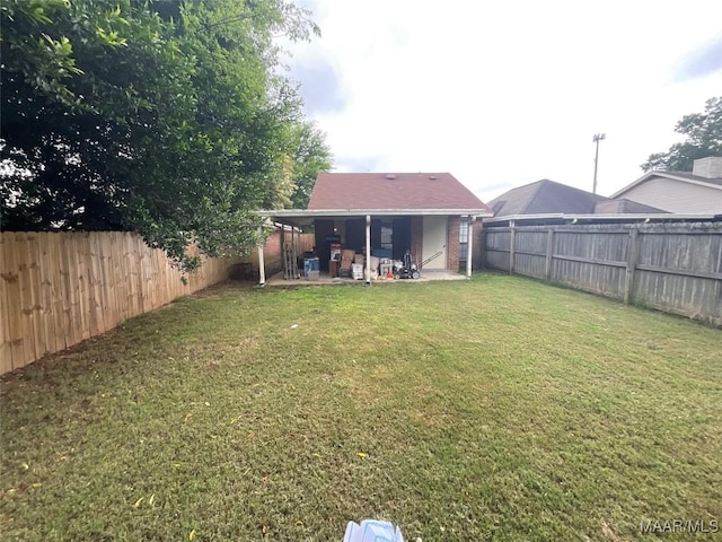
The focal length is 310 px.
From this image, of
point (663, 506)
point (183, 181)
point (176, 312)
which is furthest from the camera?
point (176, 312)

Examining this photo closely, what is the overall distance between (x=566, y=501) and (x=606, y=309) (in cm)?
576

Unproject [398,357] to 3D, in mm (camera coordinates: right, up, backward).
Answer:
(493, -1126, -4051)

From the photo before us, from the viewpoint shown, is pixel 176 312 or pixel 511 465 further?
pixel 176 312

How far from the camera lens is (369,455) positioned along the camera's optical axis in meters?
2.30

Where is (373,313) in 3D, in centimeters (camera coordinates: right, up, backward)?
(26, -84, -616)

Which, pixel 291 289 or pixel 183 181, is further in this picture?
pixel 291 289

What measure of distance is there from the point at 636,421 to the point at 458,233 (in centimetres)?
996

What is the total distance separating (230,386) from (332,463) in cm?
164

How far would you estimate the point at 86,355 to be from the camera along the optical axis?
405cm

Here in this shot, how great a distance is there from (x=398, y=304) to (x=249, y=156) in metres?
4.17

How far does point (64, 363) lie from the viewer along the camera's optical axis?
3787mm

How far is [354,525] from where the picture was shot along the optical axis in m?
1.43

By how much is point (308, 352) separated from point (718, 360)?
5138 mm

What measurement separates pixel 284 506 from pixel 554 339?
4364 millimetres

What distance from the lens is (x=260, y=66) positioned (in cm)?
500

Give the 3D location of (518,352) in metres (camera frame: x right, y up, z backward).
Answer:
(2.09, -1.09, -4.13)

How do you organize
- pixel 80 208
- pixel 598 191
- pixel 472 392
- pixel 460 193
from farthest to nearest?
pixel 598 191, pixel 460 193, pixel 80 208, pixel 472 392

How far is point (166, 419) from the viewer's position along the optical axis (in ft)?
9.00

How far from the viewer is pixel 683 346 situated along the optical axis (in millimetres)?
4316

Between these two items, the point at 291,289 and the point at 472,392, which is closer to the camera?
the point at 472,392

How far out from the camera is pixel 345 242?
12219 mm

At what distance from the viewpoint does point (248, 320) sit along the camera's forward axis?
228 inches
